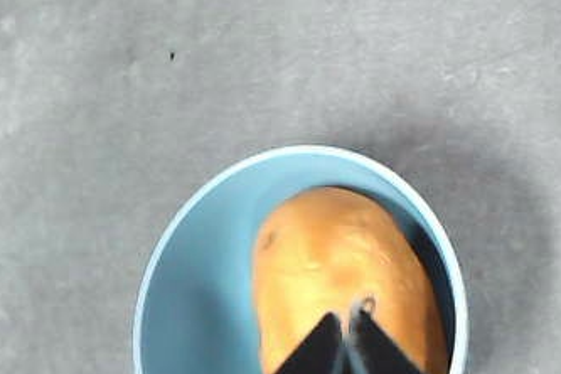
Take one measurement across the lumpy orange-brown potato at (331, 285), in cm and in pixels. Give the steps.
Physical size: about 6.1 cm
Endpoints: (253, 285), (432, 285)
Size in pixels = 432 - 253 = 179 px
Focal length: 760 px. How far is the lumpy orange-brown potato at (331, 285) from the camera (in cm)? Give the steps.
Depth = focal length * physical size / size in pixels = 760 * 6.1 / 179 = 25.9 cm
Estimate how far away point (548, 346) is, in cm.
27.1
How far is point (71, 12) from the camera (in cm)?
39.5
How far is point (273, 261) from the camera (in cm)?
25.5
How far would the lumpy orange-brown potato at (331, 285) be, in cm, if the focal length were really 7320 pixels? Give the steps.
Depth = focal length * physical size / size in pixels = 7320 * 6.1 / 179 = 249.5 cm
